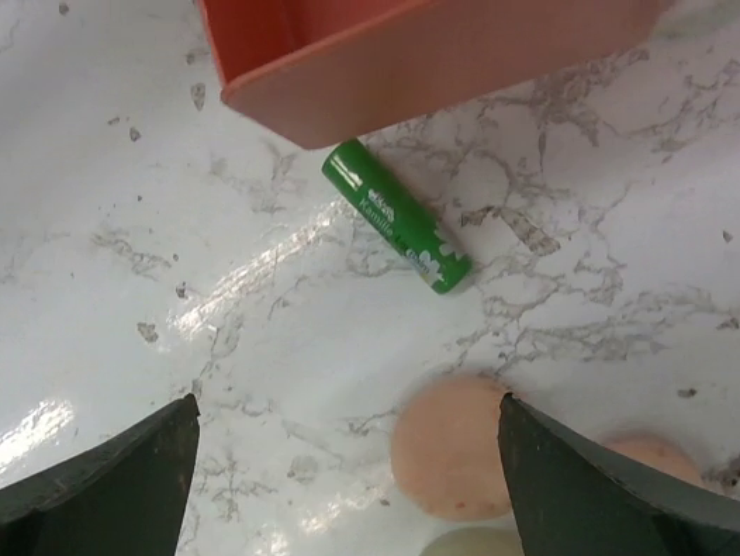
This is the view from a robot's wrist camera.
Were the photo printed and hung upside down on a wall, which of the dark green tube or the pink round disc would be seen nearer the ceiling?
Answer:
the pink round disc
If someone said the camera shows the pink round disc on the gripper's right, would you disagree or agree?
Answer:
agree
